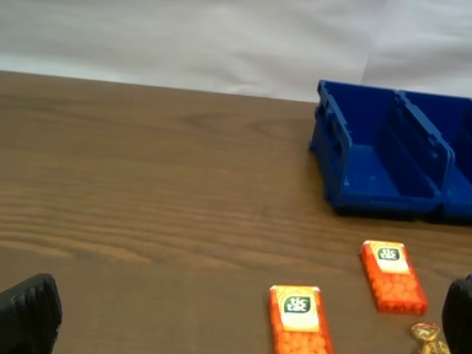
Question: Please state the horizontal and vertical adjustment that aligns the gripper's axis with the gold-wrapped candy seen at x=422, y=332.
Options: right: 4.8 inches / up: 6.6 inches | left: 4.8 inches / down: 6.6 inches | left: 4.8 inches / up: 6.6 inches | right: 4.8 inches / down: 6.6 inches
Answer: right: 4.8 inches / down: 6.6 inches

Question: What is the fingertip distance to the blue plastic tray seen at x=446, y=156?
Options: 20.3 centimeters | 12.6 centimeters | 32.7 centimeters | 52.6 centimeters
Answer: 32.7 centimeters

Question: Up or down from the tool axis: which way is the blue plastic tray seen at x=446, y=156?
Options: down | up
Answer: down

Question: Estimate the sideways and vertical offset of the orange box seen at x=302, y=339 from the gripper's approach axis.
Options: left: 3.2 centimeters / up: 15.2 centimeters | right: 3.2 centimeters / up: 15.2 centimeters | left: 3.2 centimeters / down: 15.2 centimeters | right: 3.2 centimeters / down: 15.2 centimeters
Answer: right: 3.2 centimeters / down: 15.2 centimeters

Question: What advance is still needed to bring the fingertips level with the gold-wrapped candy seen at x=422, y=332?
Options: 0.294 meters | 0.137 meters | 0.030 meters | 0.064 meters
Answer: 0.137 meters

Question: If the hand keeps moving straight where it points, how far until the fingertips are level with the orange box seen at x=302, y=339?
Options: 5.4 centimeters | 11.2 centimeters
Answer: 11.2 centimeters

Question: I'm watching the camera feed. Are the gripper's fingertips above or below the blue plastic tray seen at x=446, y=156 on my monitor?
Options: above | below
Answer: below

